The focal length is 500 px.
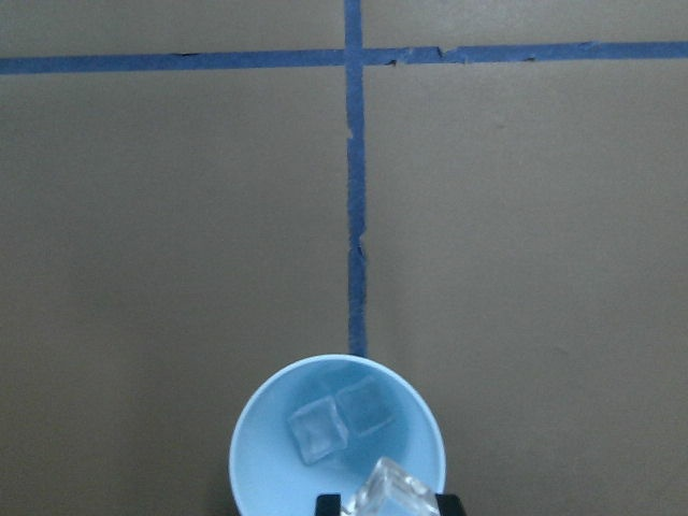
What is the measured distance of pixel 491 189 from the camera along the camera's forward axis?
27.1 cm

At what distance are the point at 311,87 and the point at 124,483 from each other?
0.776 feet

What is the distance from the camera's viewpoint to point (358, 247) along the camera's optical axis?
0.27 m

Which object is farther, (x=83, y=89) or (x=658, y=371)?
(x=83, y=89)

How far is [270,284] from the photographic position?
0.886ft

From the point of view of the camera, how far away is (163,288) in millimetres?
272

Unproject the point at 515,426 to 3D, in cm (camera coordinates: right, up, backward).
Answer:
(8.9, -8.9, -25.9)

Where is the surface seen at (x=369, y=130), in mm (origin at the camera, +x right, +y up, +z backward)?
(13, 70, -276)

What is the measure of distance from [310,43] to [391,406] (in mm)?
204

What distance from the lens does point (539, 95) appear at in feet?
0.90

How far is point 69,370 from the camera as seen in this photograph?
0.27m

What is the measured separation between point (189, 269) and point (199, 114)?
87 millimetres

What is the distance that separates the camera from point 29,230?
0.28 meters

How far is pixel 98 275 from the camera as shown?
27.3cm

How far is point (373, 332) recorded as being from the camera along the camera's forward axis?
0.27m

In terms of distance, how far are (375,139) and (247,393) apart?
155 mm

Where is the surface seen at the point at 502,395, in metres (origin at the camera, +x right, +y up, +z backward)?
(0.083, -0.073, -0.261)

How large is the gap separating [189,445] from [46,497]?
0.08 m

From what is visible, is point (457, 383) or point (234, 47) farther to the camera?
point (234, 47)

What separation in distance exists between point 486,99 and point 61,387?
0.28 m
